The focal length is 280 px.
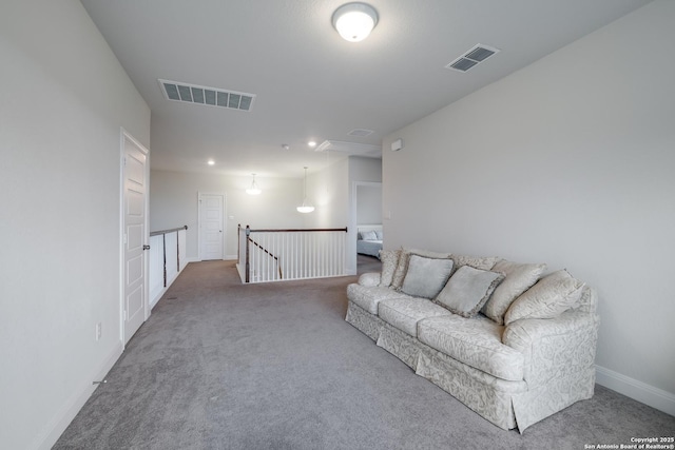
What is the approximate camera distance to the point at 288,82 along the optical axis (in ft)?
10.1

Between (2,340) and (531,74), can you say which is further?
(531,74)

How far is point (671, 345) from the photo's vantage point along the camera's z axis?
1.87 meters

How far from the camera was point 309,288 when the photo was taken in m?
5.19

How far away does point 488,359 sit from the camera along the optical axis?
5.72 feet

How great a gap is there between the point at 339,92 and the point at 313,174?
5.38 meters

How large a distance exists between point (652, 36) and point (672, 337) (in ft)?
6.73

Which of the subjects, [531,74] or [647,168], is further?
[531,74]

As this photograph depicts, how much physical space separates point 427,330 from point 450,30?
7.72 ft

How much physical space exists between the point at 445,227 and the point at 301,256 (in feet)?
11.6

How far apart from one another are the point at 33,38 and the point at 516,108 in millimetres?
3618

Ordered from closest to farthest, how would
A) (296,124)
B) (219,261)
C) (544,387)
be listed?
(544,387) < (296,124) < (219,261)

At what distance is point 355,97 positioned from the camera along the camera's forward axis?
3436mm

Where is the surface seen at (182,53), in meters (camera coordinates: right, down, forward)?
(-1.39, -1.55, 2.55)

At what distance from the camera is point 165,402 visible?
1953 mm

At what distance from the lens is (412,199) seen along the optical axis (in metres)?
4.24

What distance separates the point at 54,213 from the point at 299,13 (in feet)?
6.71

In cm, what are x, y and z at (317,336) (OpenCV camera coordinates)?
(-21, 121, 306)

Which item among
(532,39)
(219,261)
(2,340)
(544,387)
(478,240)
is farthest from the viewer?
(219,261)

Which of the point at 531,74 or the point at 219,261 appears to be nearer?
the point at 531,74

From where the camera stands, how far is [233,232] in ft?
29.7

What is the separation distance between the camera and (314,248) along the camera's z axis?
629 cm

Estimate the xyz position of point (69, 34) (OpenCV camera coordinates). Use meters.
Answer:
(-1.73, -1.23, 1.82)
